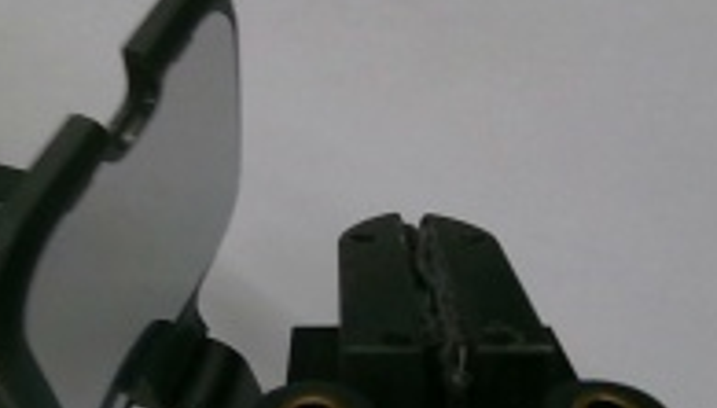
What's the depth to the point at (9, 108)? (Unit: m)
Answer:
About 0.338 metres
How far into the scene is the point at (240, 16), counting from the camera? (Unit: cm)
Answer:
About 36.9 centimetres
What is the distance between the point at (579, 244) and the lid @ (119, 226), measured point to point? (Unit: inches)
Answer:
About 7.8 inches
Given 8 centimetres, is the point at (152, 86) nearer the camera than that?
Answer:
No
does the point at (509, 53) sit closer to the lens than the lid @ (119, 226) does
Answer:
No
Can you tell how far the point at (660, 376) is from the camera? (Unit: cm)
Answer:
About 25.3 centimetres
